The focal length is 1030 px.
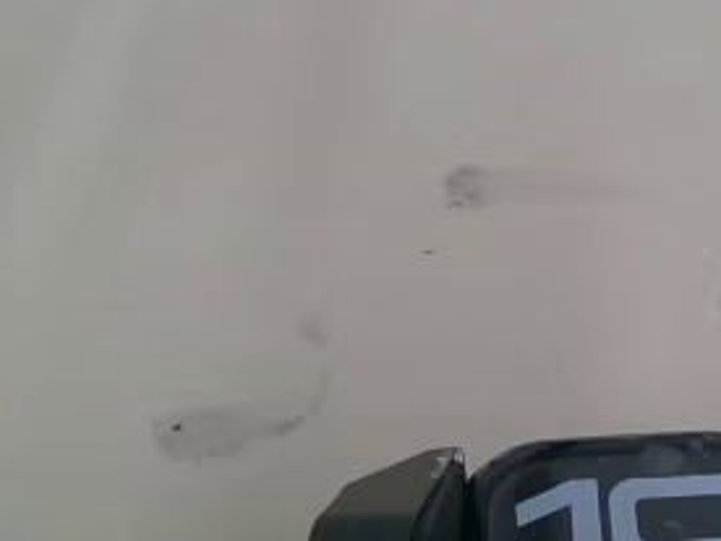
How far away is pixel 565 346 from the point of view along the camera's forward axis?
124mm

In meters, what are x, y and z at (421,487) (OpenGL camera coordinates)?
(0.005, -0.018, -0.084)

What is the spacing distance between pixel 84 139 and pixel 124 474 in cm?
5.8

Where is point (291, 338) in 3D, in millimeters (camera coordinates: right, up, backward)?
(-8, -9, -133)

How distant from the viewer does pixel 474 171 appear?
145 millimetres

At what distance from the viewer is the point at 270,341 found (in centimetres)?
13.3

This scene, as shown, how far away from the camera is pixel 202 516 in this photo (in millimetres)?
120

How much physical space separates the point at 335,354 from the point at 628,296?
37 mm

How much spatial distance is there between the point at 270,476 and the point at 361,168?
49mm

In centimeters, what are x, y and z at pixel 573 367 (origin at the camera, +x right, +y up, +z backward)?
(2.5, -1.2, -12.2)

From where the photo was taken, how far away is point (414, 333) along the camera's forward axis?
0.130 metres

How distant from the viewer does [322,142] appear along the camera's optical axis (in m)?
0.154

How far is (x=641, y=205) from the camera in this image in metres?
0.136

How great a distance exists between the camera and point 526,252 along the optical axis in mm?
135

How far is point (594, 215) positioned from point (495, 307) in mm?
20

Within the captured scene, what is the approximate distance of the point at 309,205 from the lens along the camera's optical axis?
14.7cm
